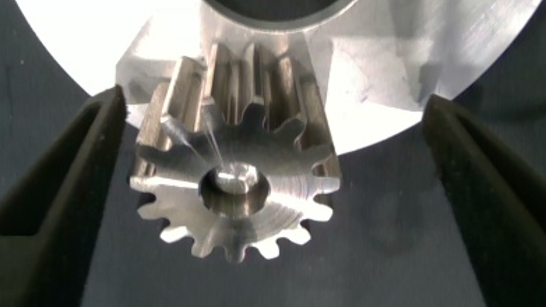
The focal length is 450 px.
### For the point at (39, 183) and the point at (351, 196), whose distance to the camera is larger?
point at (351, 196)

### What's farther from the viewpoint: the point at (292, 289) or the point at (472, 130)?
point at (292, 289)

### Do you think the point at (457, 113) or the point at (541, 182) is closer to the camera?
point at (541, 182)

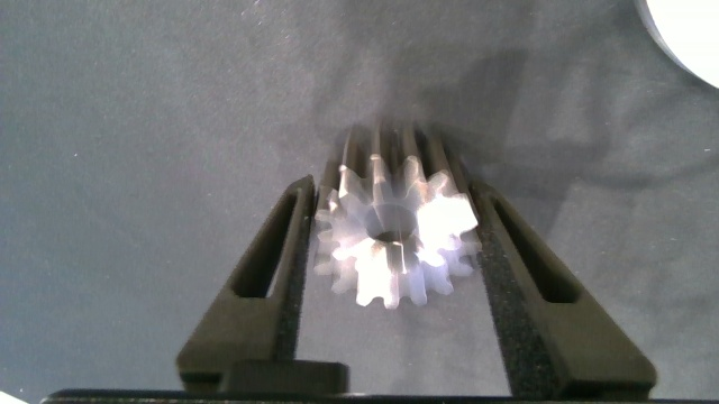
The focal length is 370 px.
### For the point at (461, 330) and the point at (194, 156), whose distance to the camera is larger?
point at (461, 330)

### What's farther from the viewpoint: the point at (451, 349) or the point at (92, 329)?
point at (92, 329)

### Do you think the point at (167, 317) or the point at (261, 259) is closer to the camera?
point at (261, 259)

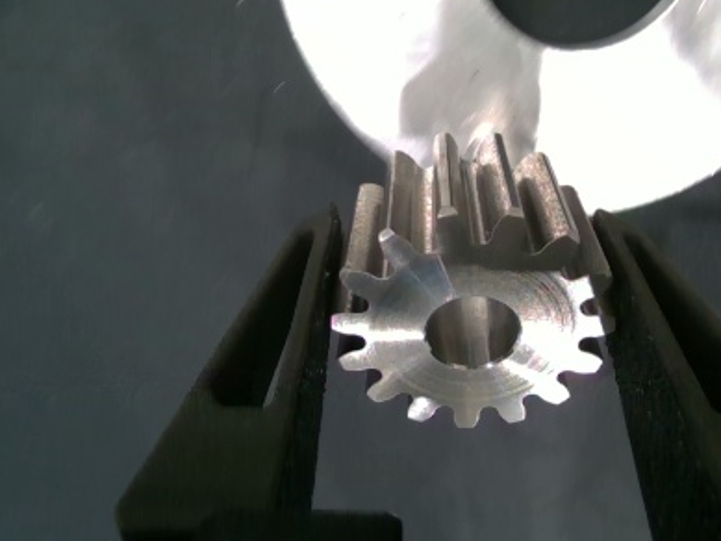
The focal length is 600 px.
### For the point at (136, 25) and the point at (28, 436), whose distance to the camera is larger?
point at (28, 436)

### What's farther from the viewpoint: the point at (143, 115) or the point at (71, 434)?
point at (71, 434)

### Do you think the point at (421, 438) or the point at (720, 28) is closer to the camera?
point at (720, 28)

